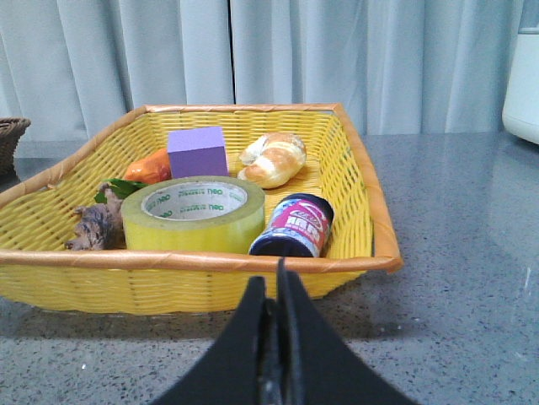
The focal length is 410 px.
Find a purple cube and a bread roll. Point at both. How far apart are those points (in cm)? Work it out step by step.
Purple cube: at (198, 151), depth ≈ 43.7 cm
Bread roll: at (271, 159), depth ≈ 45.6 cm
Gap across the image ≈ 7.8 cm
Depth gap = 45.6 − 43.7 = 1.9 cm
Distance = √(gap across the image² + depth gap²) = √(7.8² + 1.9²) = 8.0 cm
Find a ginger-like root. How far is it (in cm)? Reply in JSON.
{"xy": [95, 226], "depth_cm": 33.3}
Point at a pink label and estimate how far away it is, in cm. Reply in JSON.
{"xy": [295, 226], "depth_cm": 28.4}
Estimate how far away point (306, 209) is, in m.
0.311
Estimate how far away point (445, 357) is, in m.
0.237
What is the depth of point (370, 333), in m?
0.257
